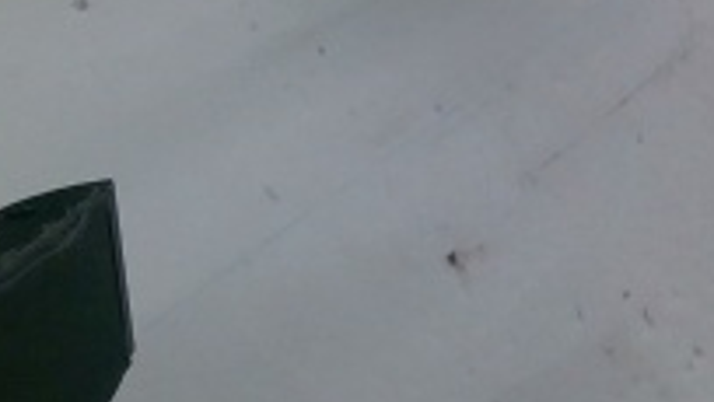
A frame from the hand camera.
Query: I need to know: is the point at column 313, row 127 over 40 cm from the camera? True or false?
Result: False.
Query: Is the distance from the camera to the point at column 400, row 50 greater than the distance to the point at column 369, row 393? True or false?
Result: True.
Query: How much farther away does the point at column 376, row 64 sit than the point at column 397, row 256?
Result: About 4.1 cm.
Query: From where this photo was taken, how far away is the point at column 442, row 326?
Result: About 20.8 cm.
